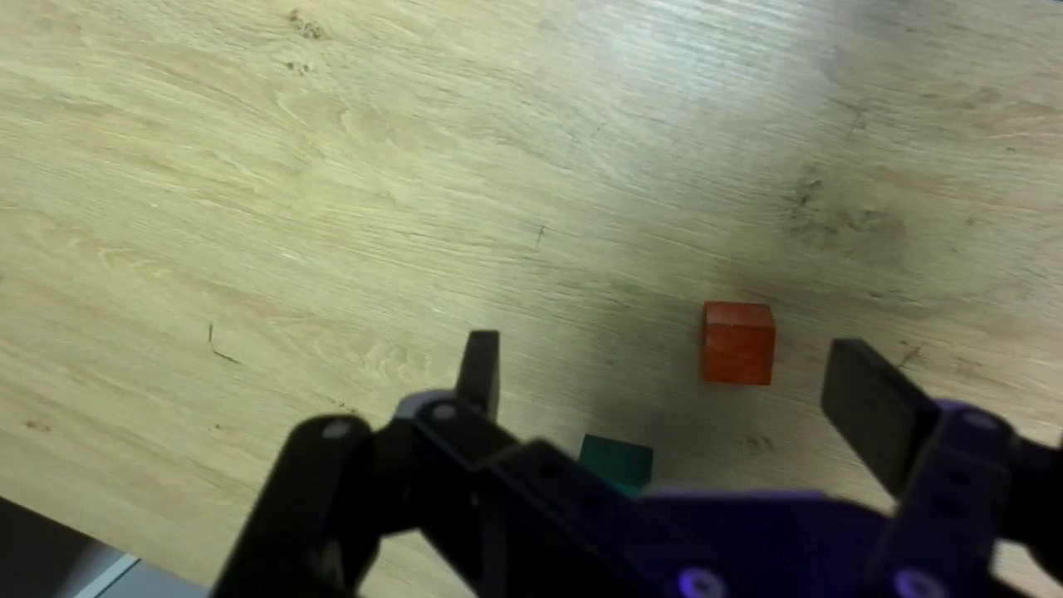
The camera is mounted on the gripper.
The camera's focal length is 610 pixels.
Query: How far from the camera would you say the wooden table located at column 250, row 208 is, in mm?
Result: approx. 447 mm
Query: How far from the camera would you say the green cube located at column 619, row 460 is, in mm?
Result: approx. 414 mm
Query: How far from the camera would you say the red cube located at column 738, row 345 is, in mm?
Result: approx. 353 mm
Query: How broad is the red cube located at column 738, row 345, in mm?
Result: approx. 41 mm
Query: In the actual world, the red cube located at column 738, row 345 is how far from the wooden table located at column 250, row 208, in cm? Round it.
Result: approx. 35 cm
